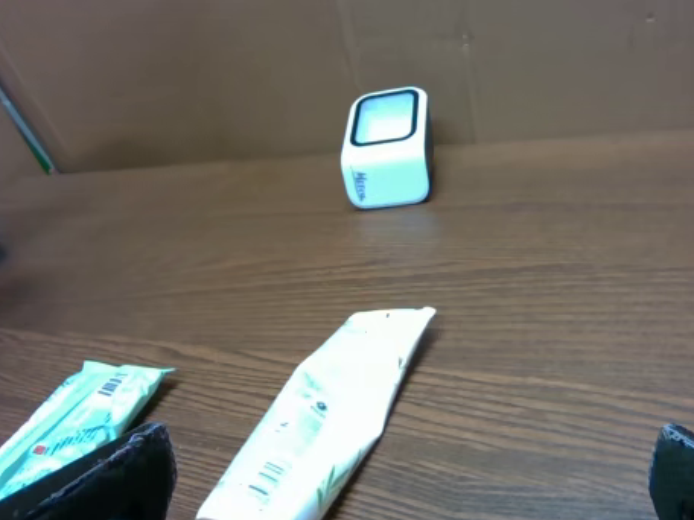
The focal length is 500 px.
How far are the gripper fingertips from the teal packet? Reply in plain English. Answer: About 12.8 inches from the teal packet.
